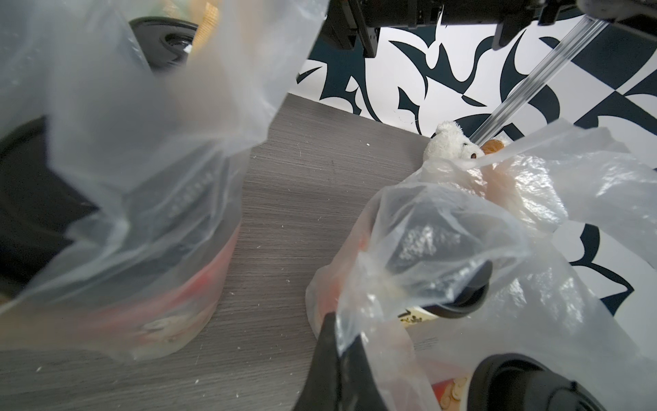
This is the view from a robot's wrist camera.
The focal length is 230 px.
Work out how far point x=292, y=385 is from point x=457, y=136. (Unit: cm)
50.7 cm
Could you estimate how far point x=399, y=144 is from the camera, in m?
0.604 m
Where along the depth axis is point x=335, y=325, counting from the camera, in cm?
8.3 cm
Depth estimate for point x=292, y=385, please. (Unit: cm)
22.2 cm
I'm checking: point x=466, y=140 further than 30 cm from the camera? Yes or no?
Yes
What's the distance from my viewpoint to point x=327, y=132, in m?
0.498 m
